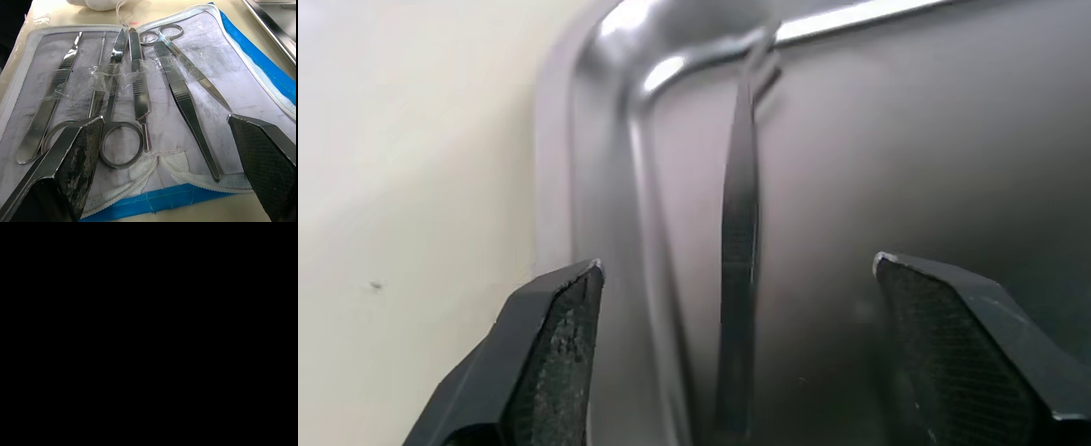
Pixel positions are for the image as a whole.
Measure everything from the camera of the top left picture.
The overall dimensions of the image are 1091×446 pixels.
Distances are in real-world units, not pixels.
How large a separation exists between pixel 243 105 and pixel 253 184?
0.049 m

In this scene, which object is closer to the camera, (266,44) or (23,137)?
(23,137)

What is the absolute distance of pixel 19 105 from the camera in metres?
0.117

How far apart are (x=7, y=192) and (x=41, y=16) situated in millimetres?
203

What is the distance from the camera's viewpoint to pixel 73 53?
15.1 cm

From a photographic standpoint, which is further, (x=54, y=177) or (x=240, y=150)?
(x=240, y=150)

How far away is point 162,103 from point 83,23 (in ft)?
0.462

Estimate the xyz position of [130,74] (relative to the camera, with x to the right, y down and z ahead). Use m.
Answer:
(-0.013, -0.025, 0.130)

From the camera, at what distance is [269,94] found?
0.112 metres

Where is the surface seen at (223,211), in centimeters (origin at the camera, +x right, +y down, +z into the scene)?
(3.3, 4.4, 7.8)

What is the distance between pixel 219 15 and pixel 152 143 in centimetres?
15.1

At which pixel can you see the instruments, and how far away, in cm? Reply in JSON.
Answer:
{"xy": [134, 78], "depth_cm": 12.6}

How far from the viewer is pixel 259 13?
172 millimetres

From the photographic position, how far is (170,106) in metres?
0.113

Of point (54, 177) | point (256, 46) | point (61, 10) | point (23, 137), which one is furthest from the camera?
point (61, 10)

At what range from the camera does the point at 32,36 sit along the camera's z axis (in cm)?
17.6

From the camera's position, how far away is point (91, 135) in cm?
9.0

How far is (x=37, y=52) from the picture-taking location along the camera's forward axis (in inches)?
6.18
